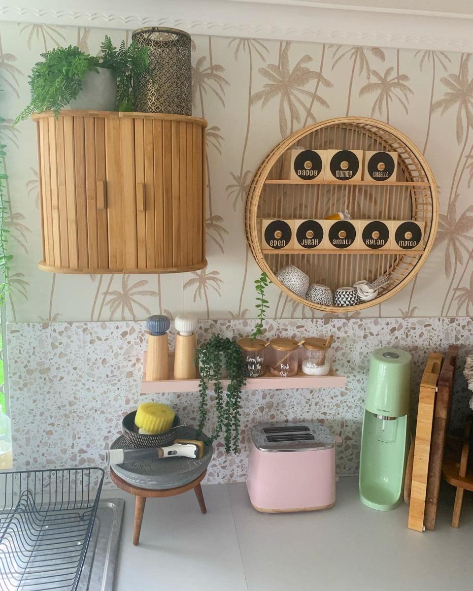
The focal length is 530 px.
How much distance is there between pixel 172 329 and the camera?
1.75 m

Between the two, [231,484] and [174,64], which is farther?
[231,484]

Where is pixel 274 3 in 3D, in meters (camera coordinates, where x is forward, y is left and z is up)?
(1.57, -0.11, 0.87)

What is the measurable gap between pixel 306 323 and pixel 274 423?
371 millimetres

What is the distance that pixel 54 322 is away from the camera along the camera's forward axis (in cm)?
169

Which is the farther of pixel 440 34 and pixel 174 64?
pixel 440 34

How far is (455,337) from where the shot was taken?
193cm

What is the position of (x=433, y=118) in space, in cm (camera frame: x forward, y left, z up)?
(179, -67, 60)

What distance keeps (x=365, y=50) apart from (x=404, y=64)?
0.14 metres

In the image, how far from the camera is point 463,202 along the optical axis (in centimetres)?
186

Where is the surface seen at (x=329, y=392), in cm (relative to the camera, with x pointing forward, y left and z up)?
(188, -33, -35)

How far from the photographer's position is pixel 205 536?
63.1 inches

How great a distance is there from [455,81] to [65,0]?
1267mm

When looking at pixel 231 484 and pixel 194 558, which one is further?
pixel 231 484

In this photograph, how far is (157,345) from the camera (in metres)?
1.60

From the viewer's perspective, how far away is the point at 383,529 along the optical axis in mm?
1662

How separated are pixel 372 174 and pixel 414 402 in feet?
2.81

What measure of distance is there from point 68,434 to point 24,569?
44cm

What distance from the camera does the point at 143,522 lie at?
1654 mm

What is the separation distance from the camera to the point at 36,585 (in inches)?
53.2

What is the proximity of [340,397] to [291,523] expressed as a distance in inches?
18.1
